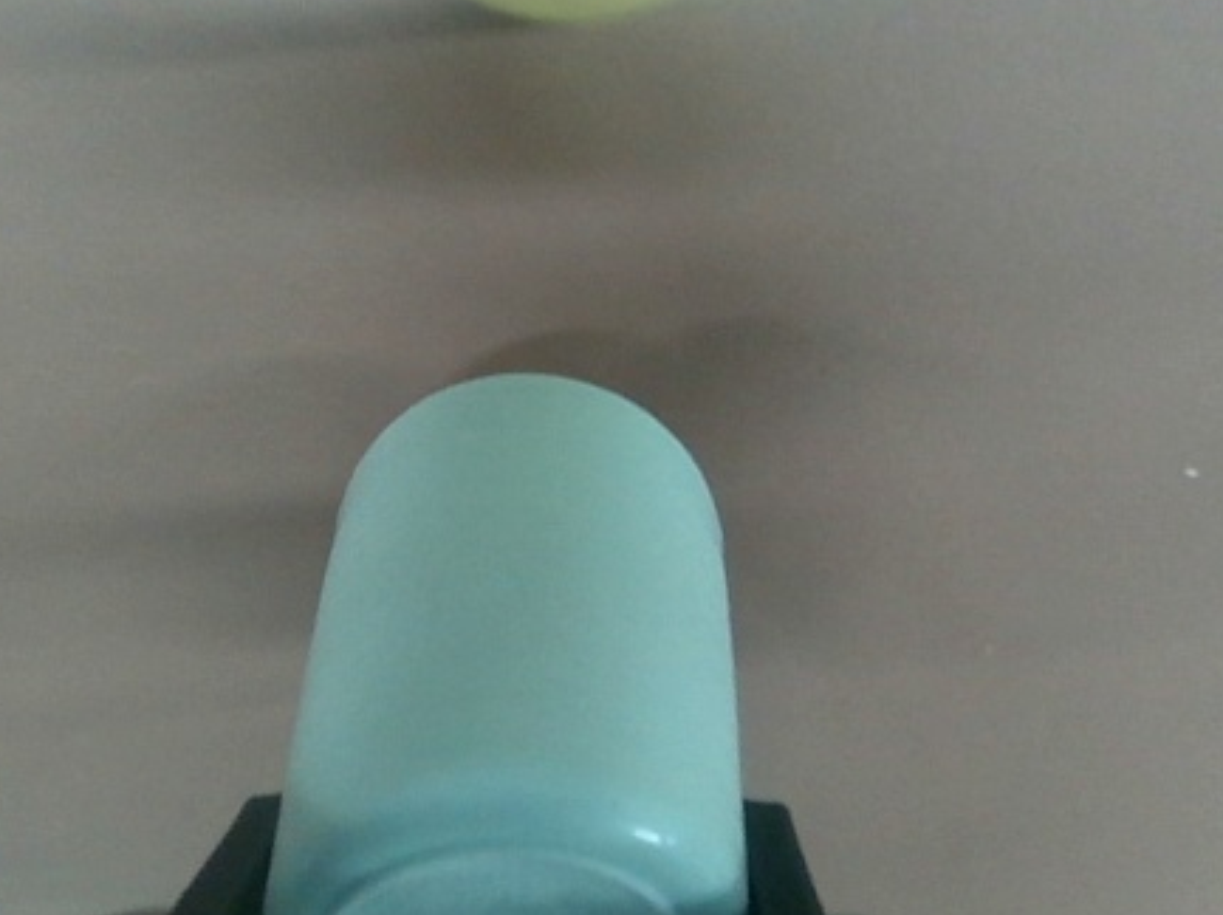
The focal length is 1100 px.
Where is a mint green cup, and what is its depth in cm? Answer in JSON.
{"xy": [506, 905], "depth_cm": 12.2}
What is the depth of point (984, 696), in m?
0.252
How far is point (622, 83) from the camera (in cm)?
19.4
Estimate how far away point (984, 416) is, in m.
0.223
